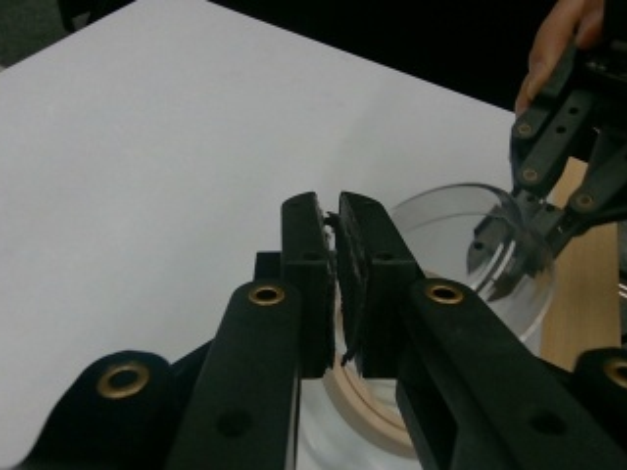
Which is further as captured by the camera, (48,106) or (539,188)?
(48,106)

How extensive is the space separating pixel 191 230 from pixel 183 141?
9.7cm

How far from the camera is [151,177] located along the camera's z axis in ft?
1.088

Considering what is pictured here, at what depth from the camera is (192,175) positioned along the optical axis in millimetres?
341

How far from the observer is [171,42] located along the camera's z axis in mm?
460

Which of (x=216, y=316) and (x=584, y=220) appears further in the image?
(x=216, y=316)

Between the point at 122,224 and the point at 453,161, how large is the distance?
0.301 metres

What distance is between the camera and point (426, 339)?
0.068m

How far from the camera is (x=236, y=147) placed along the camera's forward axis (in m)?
0.371

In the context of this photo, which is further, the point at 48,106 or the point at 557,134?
the point at 48,106

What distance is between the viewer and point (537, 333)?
0.311m

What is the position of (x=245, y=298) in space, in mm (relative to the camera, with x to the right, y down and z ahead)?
(-12, 11, 73)

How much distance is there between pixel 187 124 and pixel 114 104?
0.226 feet

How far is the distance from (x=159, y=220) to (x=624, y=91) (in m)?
0.276

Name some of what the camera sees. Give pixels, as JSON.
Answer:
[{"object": "lid", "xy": [451, 226]}]

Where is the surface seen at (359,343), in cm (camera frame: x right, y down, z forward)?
(0.9, 2.2, 8.7)

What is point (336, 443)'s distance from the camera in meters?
0.230

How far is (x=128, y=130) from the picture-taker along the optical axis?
35.9cm
